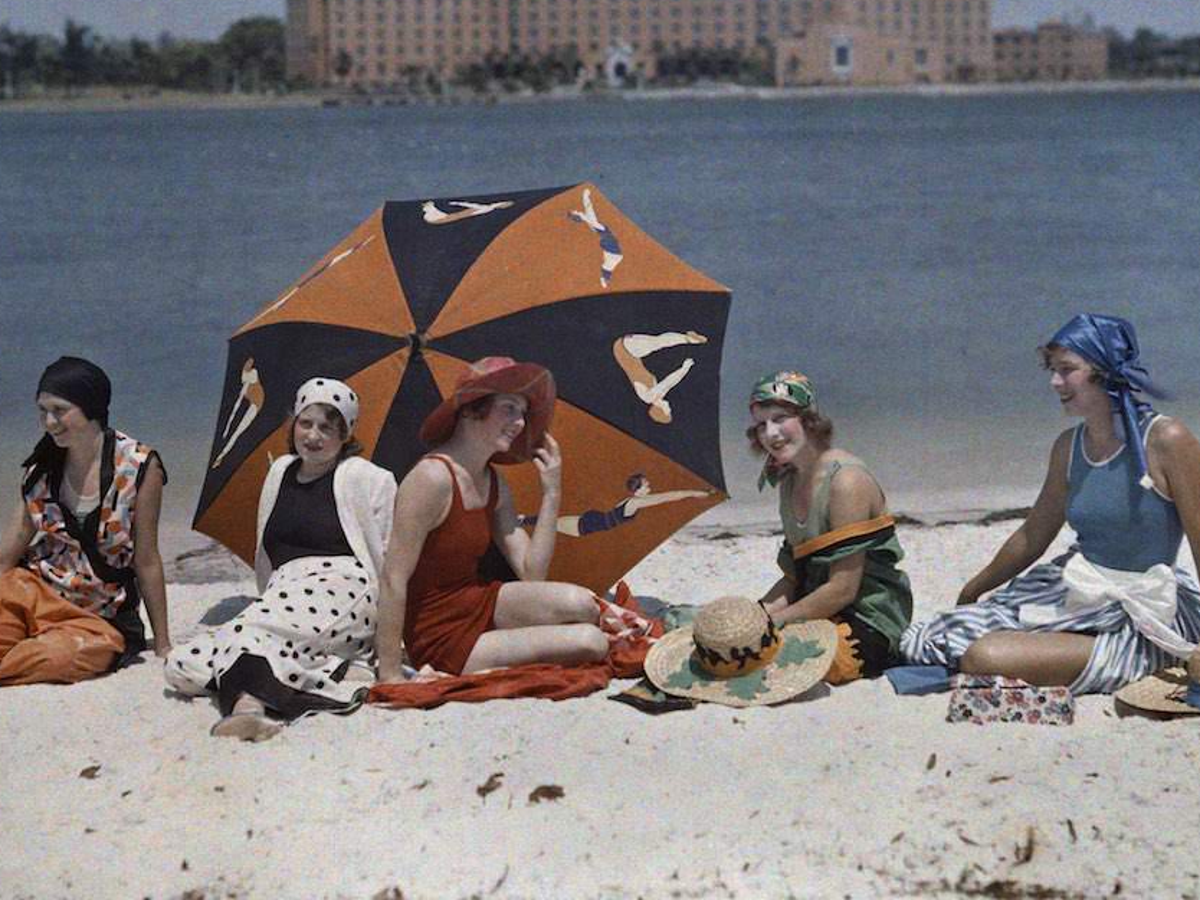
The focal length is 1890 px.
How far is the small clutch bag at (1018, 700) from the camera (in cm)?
510.2
